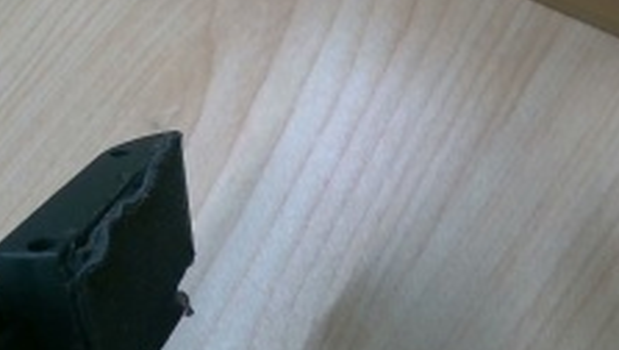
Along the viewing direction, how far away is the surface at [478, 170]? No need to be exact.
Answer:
12 centimeters
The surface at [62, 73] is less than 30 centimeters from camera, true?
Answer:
yes
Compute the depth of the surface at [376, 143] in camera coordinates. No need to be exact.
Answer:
13 centimeters
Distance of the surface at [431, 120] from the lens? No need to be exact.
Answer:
13 centimeters
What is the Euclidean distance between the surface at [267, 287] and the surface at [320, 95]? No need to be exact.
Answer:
5 centimeters
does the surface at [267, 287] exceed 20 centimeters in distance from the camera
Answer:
no
